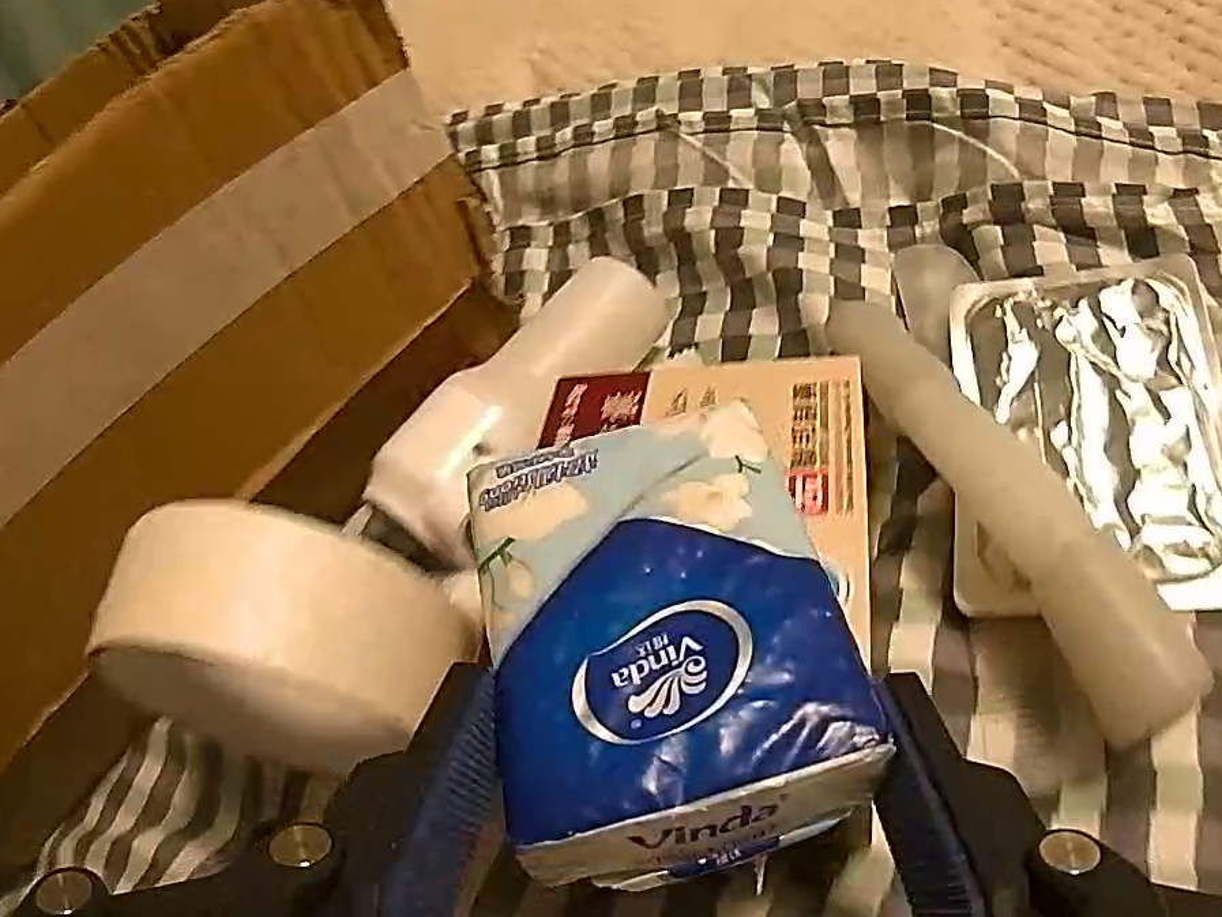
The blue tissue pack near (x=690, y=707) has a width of 4.7 centimetres.
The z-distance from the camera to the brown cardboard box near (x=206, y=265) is 17.4 centimetres.
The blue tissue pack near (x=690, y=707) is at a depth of 10.2 centimetres.
